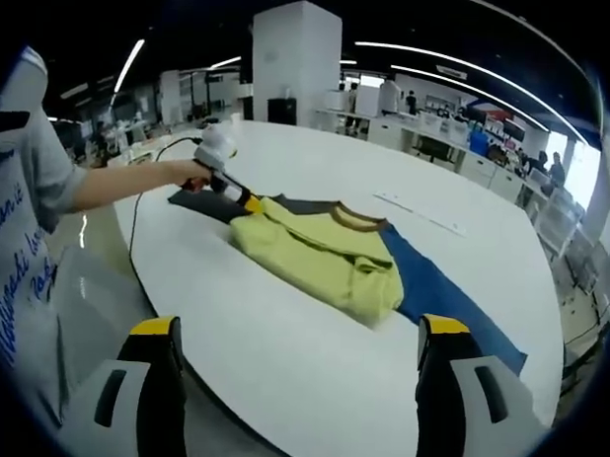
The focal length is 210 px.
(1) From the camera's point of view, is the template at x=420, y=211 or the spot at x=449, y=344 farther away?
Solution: The template at x=420, y=211
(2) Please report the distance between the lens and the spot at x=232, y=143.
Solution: About 36.6 cm
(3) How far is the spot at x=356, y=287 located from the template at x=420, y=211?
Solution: About 34.9 cm
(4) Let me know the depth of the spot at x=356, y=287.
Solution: About 30.5 cm
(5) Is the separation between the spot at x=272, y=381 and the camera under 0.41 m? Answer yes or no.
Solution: Yes
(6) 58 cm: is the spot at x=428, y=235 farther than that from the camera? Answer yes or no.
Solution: No
